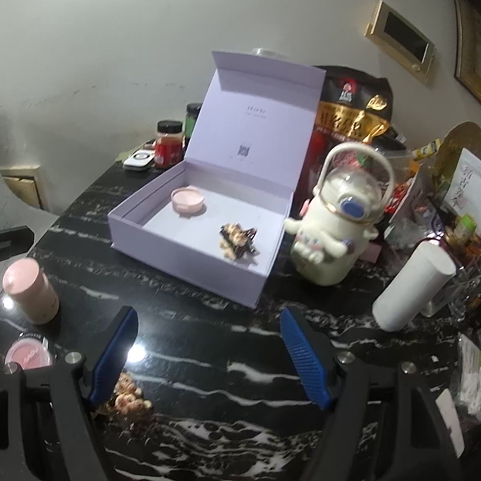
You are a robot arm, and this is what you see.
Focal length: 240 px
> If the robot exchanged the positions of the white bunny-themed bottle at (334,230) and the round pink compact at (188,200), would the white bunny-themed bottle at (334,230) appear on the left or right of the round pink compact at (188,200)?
Left.
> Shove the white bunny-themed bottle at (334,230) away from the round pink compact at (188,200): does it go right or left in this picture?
Right.
